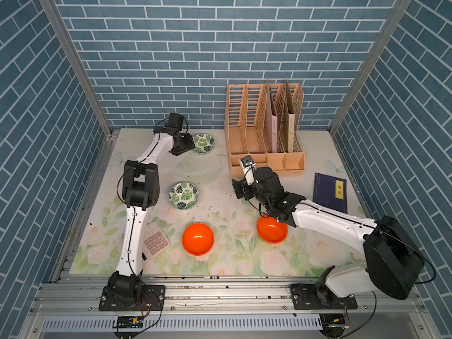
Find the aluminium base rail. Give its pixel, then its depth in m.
(56, 316), 0.727 m
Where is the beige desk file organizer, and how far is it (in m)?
(258, 118), 1.171 m
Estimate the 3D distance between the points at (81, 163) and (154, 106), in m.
0.416
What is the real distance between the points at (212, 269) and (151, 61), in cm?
83.5
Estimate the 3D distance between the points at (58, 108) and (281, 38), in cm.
87.3
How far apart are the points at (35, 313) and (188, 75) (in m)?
0.987
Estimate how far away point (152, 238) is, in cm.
86.2
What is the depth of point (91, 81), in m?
1.043
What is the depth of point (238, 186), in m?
0.784
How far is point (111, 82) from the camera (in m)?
1.045
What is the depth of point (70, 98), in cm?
94.2
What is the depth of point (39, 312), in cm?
72.8
